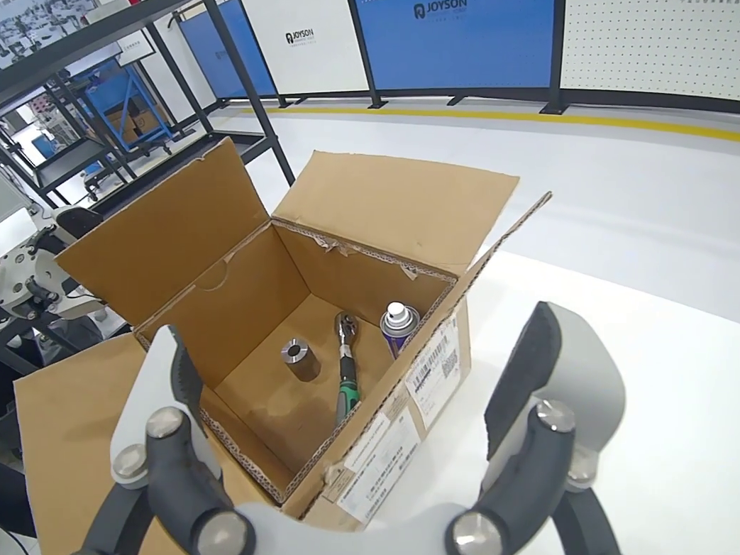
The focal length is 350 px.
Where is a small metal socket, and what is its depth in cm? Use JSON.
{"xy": [299, 356], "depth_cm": 42.9}
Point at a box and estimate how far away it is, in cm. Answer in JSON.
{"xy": [195, 255], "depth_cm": 42.1}
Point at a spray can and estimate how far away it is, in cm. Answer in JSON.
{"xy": [400, 320], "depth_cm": 35.7}
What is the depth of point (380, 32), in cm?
240.2
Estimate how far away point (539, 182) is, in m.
1.58
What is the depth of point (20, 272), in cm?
34.5
